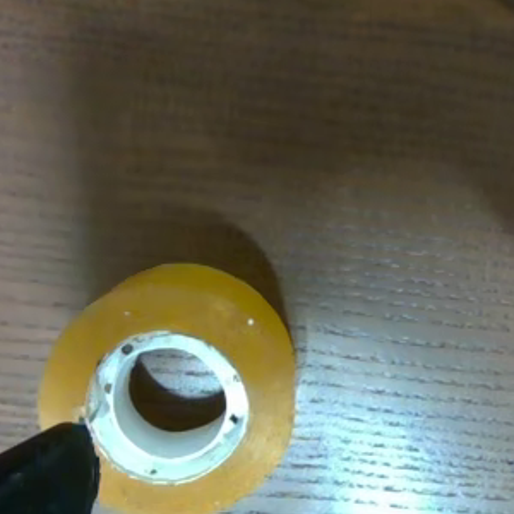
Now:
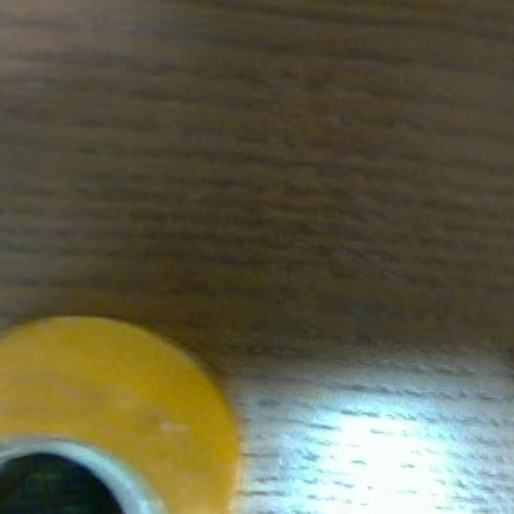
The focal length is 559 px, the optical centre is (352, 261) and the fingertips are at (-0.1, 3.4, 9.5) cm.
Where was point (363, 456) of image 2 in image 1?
[382, 442]
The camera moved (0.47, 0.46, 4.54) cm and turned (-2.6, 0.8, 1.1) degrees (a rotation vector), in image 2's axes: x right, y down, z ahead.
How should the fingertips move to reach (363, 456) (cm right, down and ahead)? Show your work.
Same point in image 1: (382, 442)
Lens distortion: small
With the camera's turn undone = (382, 442) rotated by (2.6, -0.8, -1.1) degrees = (377, 414)
Disparity in y = 414 - 456 = -42 px
Pixels from centre = 414 - 261 = 153 px
Depth = (focal length * move down - pixels from centre * move ahead) / disparity = (559 * 0.46 - 153 * 4.54) / (-42) = (257.14 - 694.62) / (-42) = -437.48 / (-42) = 10.4 cm
Right of the camera = (x - centre x) * depth / focal length = (363 - 352) * 10.4 / 559 = 0.2 cm
Down from the camera = (y - centre y) * depth / focal length = (456 - 261) * 10.4 / 559 = 3.6 cm
From the fingertips = (right, down, depth) - fingertips = (0.2, 3.6, 10.4) - (-0.1, 3.4, 9.5) = (0.3, 0.2, 0.9) cm
Between the fingers? maybe
